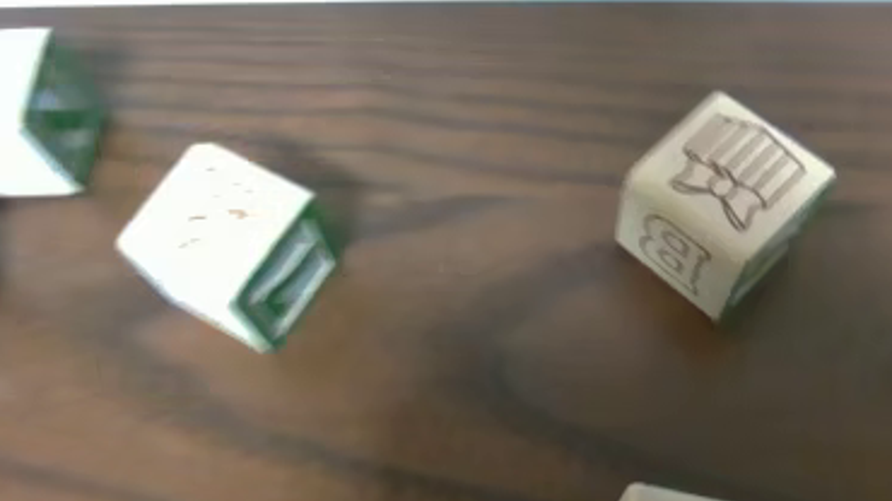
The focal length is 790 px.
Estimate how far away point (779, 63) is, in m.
0.204
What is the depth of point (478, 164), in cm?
20.0
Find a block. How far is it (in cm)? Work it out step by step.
Location: (729, 184)
Opposite edges: (659, 274), (772, 127)
Size in pixels = √((772 − 659)² + (274 − 127)²) = 185 px
Real size ≈ 3.9 cm
Depth = focal length × real size ÷ size in pixels = 790 × 3.9 ÷ 185 = 16.7 cm
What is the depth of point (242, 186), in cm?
16.8
